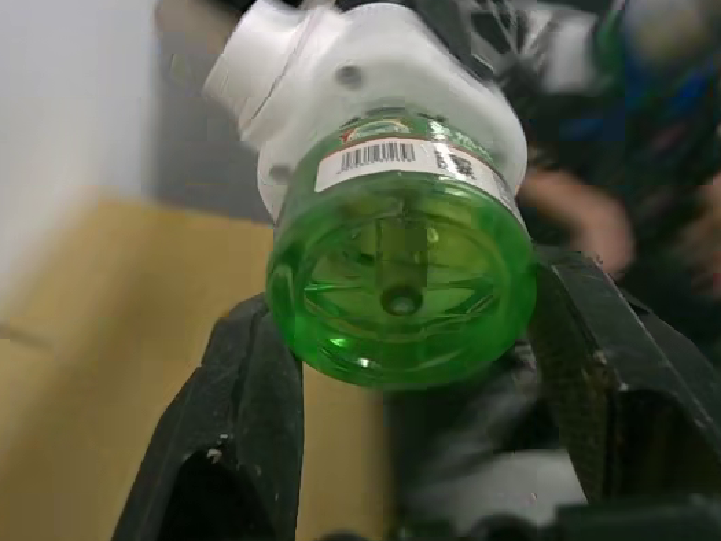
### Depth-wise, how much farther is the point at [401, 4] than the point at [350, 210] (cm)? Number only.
6

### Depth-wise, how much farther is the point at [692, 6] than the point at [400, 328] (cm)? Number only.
19

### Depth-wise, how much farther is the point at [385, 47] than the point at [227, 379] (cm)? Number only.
4

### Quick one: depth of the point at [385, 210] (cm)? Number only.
8

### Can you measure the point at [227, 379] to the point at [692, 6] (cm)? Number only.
33

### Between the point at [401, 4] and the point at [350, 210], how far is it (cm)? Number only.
8

